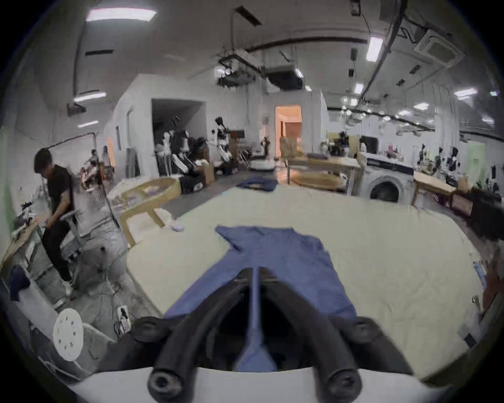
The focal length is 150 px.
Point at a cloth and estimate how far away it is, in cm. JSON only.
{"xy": [258, 182], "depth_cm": 109.1}
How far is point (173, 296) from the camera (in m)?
0.323
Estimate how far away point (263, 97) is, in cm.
525.4
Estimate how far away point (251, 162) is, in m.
4.046
